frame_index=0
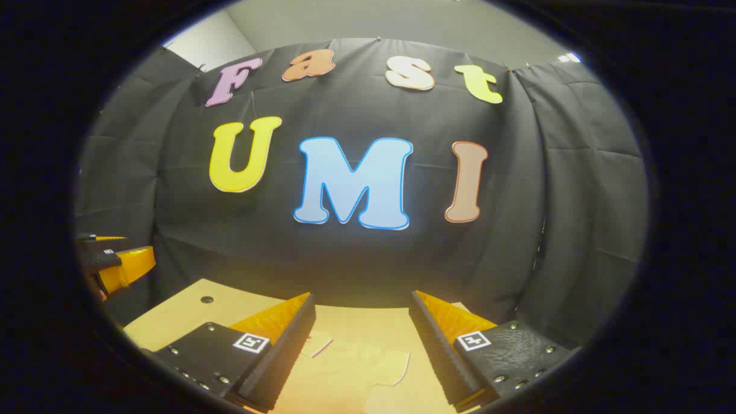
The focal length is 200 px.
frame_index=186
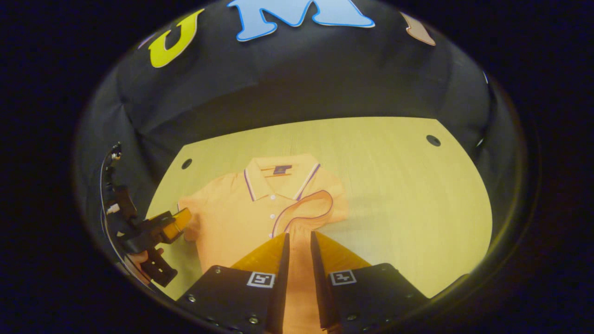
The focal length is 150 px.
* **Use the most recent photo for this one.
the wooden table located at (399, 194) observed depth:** 26 centimetres
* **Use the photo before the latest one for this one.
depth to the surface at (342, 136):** 64 centimetres
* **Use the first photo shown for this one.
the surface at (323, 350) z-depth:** 38 centimetres
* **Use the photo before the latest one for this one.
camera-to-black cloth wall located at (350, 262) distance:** 62 centimetres
